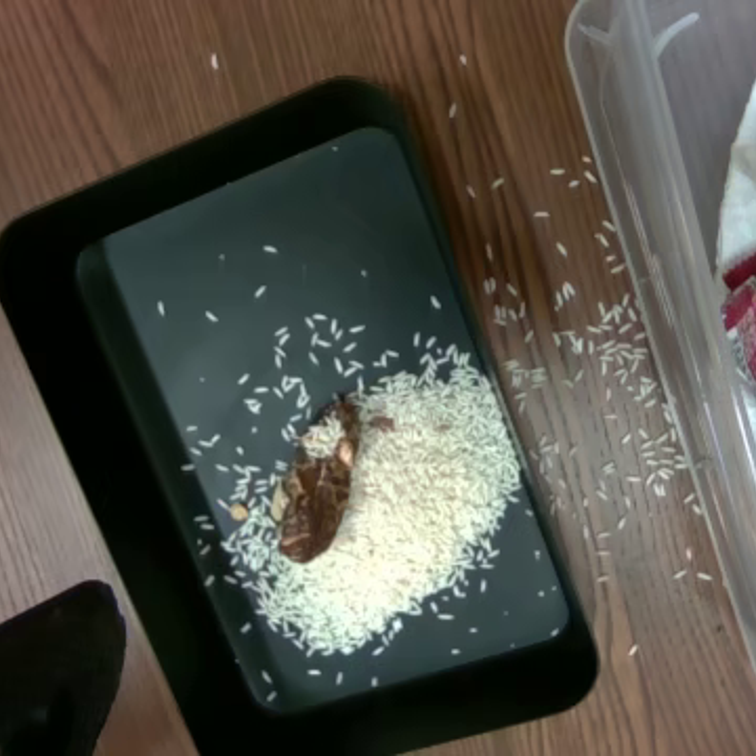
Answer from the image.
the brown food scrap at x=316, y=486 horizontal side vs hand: Left
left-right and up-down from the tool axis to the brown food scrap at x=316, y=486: Left: 6 centimetres, down: 10 centimetres
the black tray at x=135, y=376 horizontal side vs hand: Left
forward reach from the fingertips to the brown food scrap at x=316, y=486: 17 centimetres
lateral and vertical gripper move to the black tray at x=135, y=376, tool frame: Left: 15 centimetres, down: 7 centimetres
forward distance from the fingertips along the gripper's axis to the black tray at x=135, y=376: 22 centimetres
